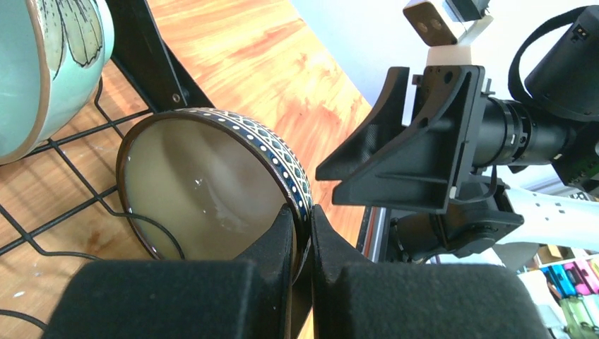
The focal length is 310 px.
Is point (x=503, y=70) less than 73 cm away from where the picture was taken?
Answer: yes
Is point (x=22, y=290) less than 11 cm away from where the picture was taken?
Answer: no
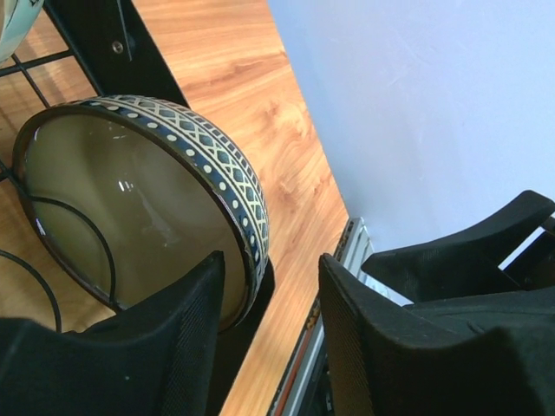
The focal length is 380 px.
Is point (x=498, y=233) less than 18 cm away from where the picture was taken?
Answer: no
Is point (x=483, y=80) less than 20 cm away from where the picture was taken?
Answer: no
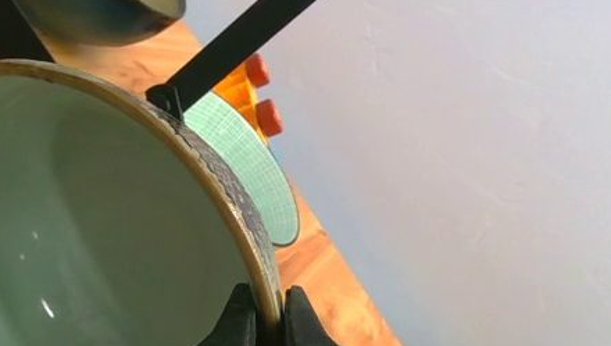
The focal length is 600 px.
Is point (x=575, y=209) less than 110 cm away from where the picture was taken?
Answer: yes
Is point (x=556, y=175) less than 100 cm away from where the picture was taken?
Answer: yes
